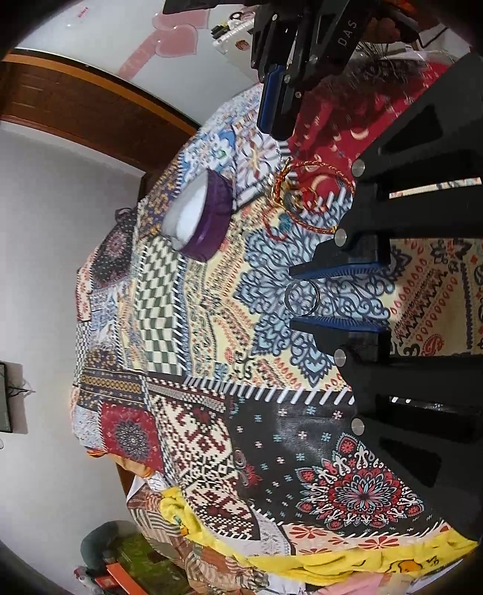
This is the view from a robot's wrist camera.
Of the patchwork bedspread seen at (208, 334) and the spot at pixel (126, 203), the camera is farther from the spot at pixel (126, 203).
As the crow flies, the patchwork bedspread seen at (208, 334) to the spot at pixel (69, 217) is 177.5cm.
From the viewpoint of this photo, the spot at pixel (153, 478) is 43.4cm away.
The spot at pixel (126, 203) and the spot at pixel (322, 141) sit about 212.6cm from each other.
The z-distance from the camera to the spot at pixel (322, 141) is 14.6cm.
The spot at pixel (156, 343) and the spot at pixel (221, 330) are 11.3cm apart.
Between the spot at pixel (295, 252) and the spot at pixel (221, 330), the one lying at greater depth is the spot at pixel (221, 330).
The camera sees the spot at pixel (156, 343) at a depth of 27.9cm.
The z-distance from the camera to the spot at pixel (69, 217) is 130.4cm.
